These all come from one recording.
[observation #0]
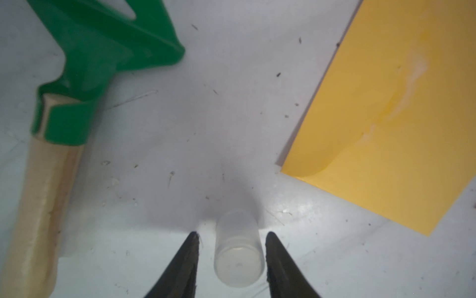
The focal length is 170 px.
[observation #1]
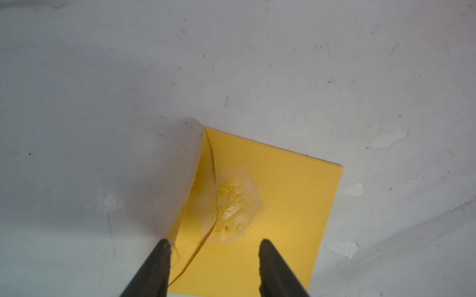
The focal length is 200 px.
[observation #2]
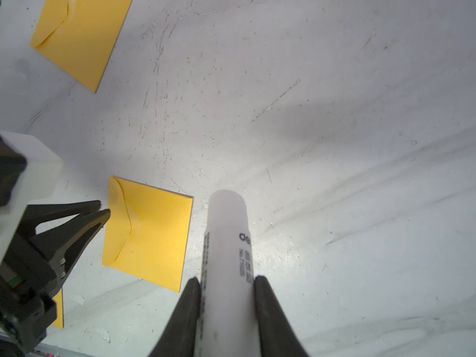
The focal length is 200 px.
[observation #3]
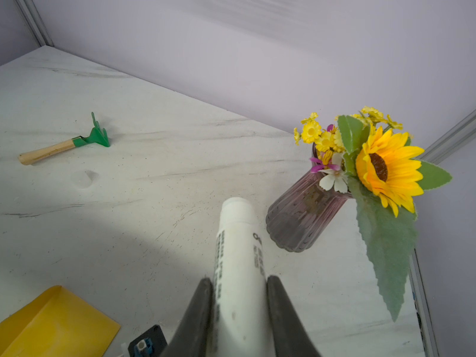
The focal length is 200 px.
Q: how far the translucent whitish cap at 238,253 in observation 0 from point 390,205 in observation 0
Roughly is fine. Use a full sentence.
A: The distance from the translucent whitish cap at 238,253 in observation 0 to point 390,205 in observation 0 is 10 centimetres.
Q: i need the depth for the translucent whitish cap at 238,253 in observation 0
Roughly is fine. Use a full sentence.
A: Along the camera's viewing axis, the translucent whitish cap at 238,253 in observation 0 is 8 centimetres out.
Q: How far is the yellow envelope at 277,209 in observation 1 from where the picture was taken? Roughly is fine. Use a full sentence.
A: Looking through the camera, the yellow envelope at 277,209 in observation 1 is about 15 centimetres away.
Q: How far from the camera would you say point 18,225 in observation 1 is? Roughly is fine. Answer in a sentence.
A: The distance from the camera to point 18,225 in observation 1 comes out to 11 centimetres.
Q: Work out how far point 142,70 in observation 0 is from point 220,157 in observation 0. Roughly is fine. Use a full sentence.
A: The actual distance between point 142,70 in observation 0 and point 220,157 in observation 0 is close to 6 centimetres.
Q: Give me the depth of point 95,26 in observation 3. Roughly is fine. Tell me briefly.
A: The depth of point 95,26 in observation 3 is 57 centimetres.
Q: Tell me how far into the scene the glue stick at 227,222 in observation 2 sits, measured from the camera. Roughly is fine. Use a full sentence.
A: The distance between the lens and the glue stick at 227,222 in observation 2 is 10 centimetres.
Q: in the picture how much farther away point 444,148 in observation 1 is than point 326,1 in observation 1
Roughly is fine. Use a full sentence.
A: The depth offset of point 444,148 in observation 1 relative to point 326,1 in observation 1 is 5 centimetres.
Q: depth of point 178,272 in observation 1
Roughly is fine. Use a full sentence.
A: The range from the camera to point 178,272 in observation 1 is 14 centimetres.
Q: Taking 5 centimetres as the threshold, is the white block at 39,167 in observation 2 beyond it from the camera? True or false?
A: True.
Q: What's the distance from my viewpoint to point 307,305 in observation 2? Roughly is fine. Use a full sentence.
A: Point 307,305 in observation 2 has a depth from the camera of 21 centimetres.
